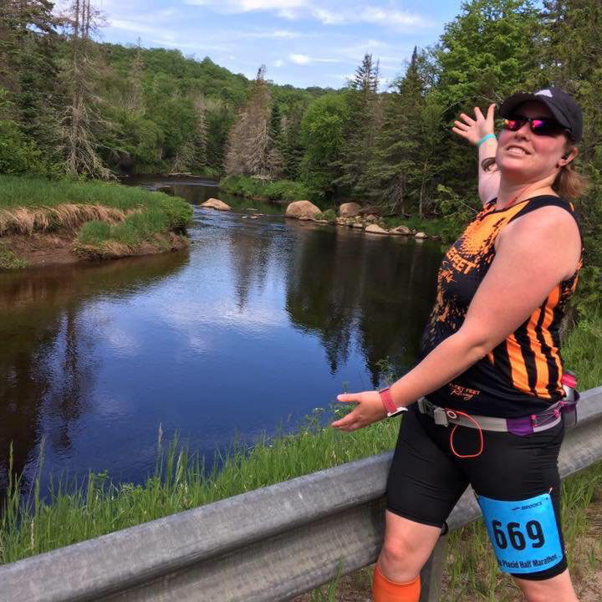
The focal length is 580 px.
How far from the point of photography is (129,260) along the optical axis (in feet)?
64.0

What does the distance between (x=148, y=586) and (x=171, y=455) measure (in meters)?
2.15

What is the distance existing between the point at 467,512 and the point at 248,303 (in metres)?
14.1

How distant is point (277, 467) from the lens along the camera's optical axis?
3.53m

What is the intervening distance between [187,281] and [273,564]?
16.4m

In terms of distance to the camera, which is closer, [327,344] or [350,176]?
[327,344]

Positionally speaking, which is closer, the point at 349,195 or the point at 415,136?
the point at 415,136

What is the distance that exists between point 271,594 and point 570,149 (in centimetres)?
163

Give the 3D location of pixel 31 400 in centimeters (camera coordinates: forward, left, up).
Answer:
(924, 428, -157)

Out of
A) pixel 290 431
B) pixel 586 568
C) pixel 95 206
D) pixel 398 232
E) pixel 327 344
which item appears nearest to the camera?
pixel 586 568

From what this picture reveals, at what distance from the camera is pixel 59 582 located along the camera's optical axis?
133cm

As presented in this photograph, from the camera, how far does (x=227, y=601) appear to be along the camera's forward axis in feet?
5.34

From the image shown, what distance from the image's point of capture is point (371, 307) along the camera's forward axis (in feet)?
56.0

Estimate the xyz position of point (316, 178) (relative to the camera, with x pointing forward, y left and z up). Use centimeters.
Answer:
(5397, -143, 1136)

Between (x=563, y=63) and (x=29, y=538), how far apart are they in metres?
11.2

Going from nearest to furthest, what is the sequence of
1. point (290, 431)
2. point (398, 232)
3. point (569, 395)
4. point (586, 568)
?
point (569, 395) → point (586, 568) → point (290, 431) → point (398, 232)

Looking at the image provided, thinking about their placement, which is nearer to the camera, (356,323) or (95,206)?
(356,323)

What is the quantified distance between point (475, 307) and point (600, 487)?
7.33ft

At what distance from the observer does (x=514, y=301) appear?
1.60m

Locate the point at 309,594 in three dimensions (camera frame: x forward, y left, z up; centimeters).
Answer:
(231, -3, -117)

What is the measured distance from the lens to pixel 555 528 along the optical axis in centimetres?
170

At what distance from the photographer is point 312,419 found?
7.89 metres

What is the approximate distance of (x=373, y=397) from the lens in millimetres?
1788
